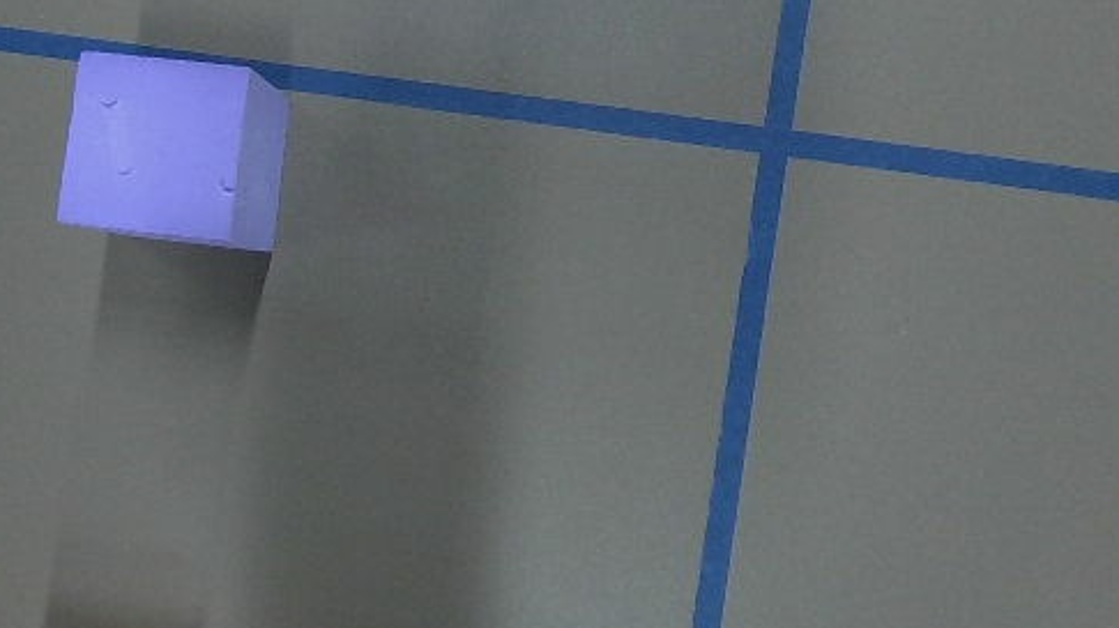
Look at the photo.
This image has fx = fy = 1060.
From the image, the width of the purple block is estimated at 0.078 metres.
The camera sees the purple block at a depth of 0.358 metres.
